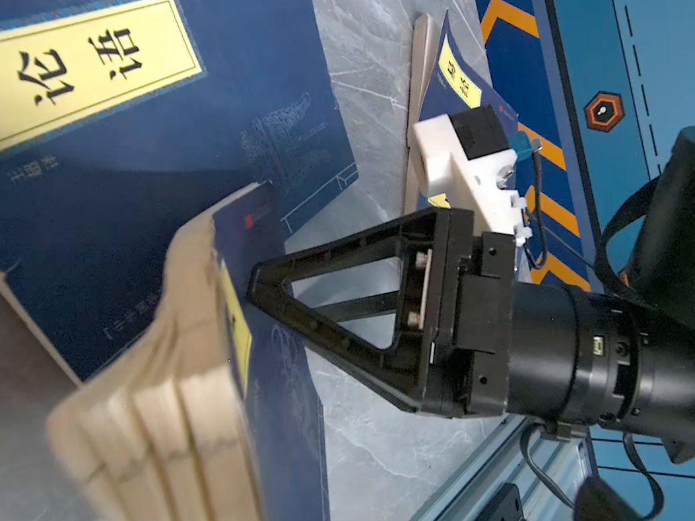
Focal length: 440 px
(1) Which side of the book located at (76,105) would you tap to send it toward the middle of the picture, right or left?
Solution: left
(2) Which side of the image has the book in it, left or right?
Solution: left
